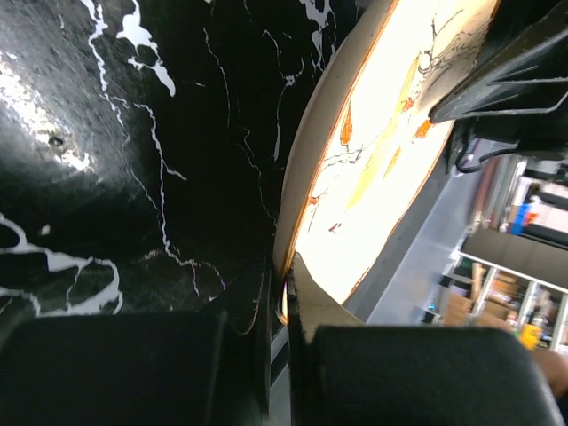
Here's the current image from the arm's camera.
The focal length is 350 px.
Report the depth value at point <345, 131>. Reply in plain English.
About 147 mm from the camera.
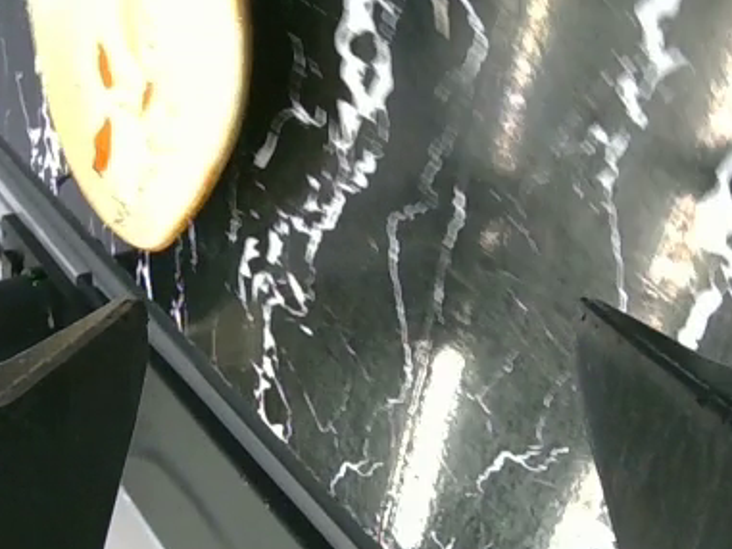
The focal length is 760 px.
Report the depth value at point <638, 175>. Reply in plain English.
About 179 mm from the camera.
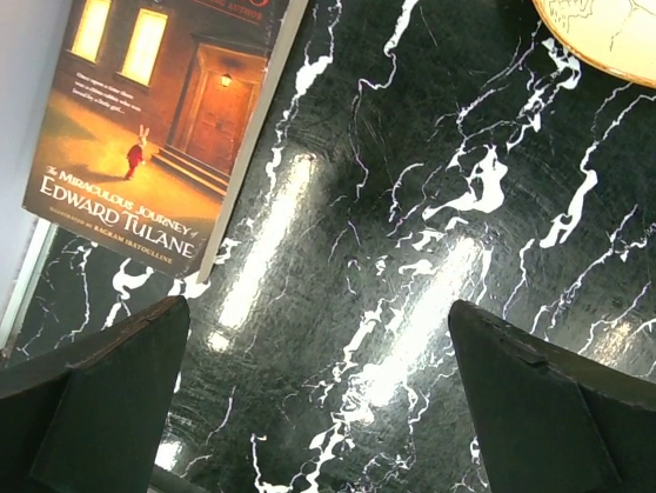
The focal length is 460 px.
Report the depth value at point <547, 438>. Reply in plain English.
About 88 mm from the camera.
